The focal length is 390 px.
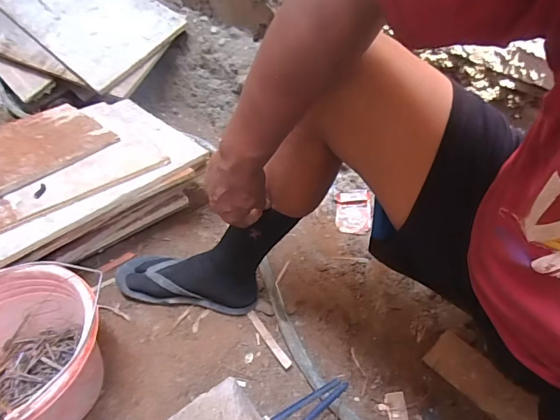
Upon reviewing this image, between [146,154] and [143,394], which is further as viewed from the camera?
[146,154]

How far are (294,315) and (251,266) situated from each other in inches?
5.36

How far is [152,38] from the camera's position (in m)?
1.167

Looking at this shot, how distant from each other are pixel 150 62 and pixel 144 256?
59.7 centimetres

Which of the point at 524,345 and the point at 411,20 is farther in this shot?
the point at 524,345

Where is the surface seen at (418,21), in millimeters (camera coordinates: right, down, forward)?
(97, -129, 281)

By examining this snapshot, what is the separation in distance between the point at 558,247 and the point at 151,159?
0.684 meters

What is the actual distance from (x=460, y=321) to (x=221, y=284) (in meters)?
0.443

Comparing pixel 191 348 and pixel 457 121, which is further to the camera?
pixel 191 348

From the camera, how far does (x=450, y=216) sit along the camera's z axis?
50.2 centimetres

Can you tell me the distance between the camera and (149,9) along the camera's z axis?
1.206 m

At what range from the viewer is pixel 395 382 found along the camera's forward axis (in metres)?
0.643

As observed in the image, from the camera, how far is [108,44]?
119.2 centimetres

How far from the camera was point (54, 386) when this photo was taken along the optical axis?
46.7 cm

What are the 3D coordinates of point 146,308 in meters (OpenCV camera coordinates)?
(-0.244, 0.185, 0.726)

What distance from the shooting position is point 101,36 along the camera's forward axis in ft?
3.984

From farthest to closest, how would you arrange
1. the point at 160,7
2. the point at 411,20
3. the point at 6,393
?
1. the point at 160,7
2. the point at 6,393
3. the point at 411,20

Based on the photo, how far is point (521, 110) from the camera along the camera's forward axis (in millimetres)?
707

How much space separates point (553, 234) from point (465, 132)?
0.219 meters

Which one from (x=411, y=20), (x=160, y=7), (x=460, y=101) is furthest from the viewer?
(x=160, y=7)

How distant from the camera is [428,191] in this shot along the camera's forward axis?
0.498m

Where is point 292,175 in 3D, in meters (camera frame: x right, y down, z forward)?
(0.019, -0.045, 0.546)

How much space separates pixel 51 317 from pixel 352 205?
632 millimetres
